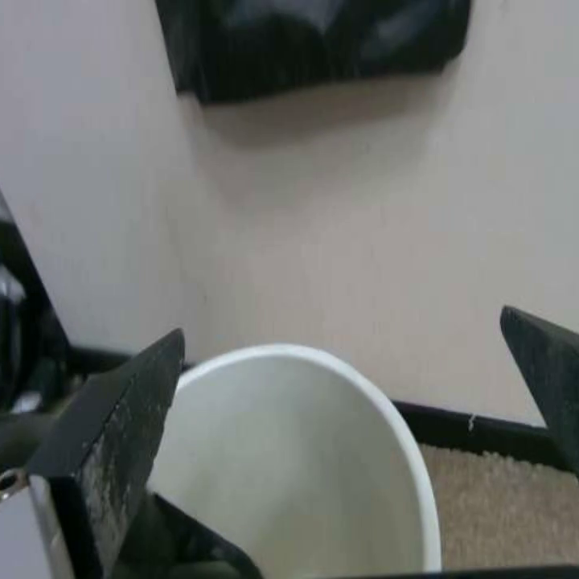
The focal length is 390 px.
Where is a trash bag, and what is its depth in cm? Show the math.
Location: (233, 49)
Edge pixels: (167, 51), (460, 51)
Apparent size = 460 - 167 = 293 px
Physical size ≈ 30.3 cm
Depth = focal length * physical size / apparent size = 390 * 30.3 / 293 = 40.3 cm
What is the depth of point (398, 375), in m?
0.619
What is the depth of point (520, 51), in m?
0.365
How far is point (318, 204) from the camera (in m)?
0.512
